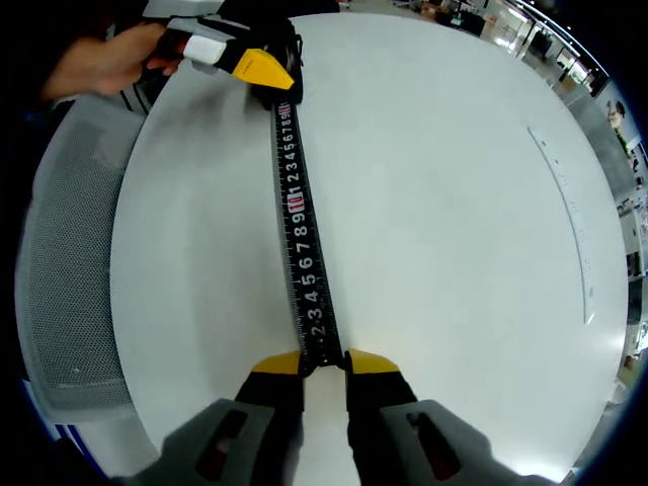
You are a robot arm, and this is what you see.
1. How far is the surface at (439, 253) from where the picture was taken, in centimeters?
About 14.0 cm.
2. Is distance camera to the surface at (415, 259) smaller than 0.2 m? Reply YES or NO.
YES
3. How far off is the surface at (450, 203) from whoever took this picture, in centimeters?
Roughly 14.8 cm.
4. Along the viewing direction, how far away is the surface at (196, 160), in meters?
0.166 m from the camera.
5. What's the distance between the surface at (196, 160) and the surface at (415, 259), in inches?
That's roughly 8.4 in.
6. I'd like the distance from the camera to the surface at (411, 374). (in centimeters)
Somewhere near 12.3 cm.
